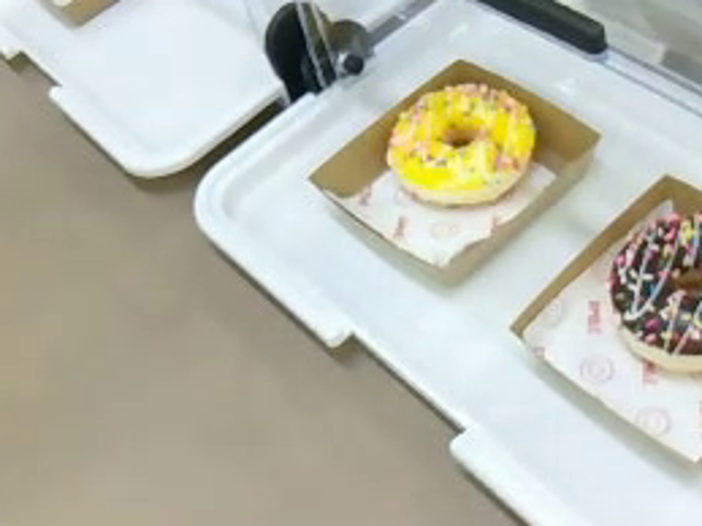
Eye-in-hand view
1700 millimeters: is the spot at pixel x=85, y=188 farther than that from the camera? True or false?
False.

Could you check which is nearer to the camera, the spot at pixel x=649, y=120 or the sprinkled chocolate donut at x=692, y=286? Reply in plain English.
the sprinkled chocolate donut at x=692, y=286

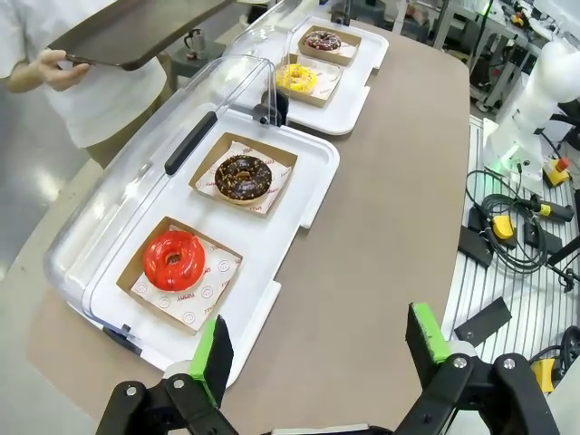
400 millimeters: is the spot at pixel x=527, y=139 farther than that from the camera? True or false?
True.

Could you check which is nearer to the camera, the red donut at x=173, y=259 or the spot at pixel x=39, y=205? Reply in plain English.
the red donut at x=173, y=259

